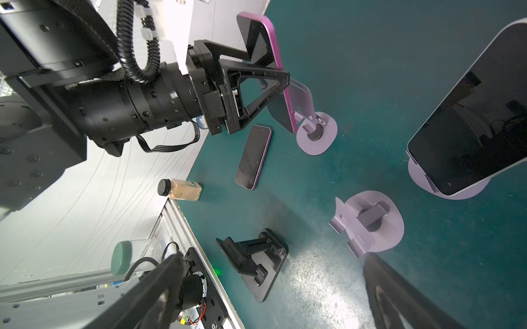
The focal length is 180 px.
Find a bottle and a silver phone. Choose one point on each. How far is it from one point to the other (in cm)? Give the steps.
Bottle: at (180, 189), depth ≈ 51.2 cm
Silver phone: at (470, 128), depth ≈ 16.0 cm
Gap in the image plane ≈ 43.5 cm
Depth gap = 51.2 − 16.0 = 35.2 cm
Total distance = √(gap in the image plane² + depth gap²) = √(43.5² + 35.2²) = 56.0 cm
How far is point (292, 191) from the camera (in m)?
0.385
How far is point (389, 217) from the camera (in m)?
0.277
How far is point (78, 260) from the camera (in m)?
0.576
